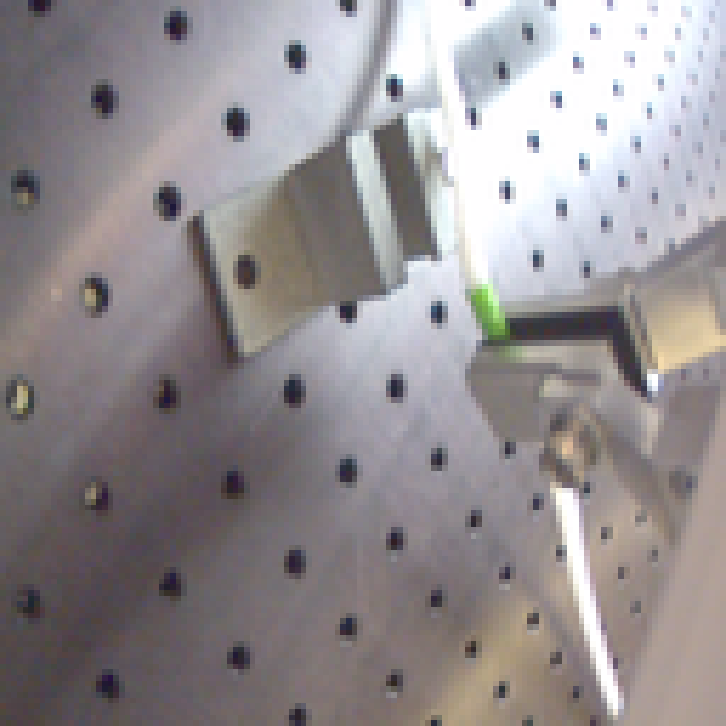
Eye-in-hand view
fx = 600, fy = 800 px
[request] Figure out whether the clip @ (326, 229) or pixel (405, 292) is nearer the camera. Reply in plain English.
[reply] Comparing pixel (405, 292) with the clip @ (326, 229), the nearer to the camera is the clip @ (326, 229).
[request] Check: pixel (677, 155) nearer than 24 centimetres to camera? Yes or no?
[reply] No.
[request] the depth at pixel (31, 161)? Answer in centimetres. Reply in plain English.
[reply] Measured from the camera, pixel (31, 161) is 11.4 centimetres away.
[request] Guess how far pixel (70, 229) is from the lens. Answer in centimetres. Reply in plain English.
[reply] In camera coordinates, pixel (70, 229) has a depth of 12.0 centimetres.
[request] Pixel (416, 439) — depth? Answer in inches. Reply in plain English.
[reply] In this image, the depth of pixel (416, 439) is roughly 7.1 inches.
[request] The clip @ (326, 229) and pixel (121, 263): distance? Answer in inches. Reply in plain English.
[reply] Pixel (121, 263) lies at a distance from the clip @ (326, 229) of about 2.0 inches.
